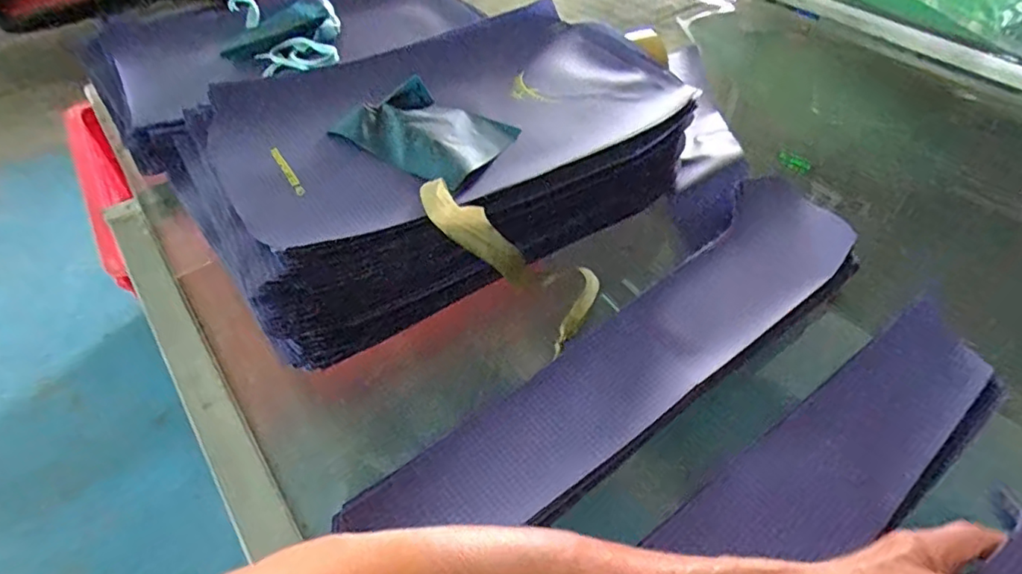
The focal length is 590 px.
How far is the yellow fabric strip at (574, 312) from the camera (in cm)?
58.6
